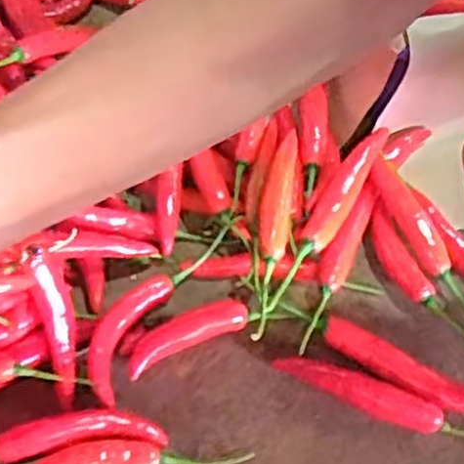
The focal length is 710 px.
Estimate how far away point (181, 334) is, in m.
0.50
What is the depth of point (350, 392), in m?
0.47
